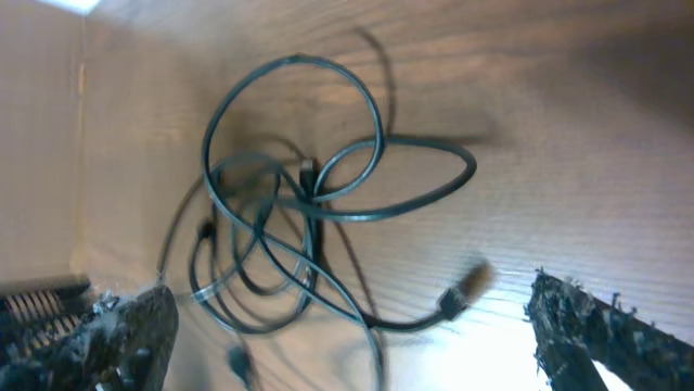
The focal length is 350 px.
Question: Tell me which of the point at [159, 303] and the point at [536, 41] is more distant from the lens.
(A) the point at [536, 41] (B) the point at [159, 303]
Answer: (A)

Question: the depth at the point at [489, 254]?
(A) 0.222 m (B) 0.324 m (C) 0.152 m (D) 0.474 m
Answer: (A)

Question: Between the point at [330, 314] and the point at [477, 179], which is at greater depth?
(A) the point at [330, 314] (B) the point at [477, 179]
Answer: (A)

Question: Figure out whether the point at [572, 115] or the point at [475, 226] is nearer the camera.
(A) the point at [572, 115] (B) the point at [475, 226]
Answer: (A)

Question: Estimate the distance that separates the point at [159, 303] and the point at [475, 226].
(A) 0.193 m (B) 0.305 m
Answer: (A)

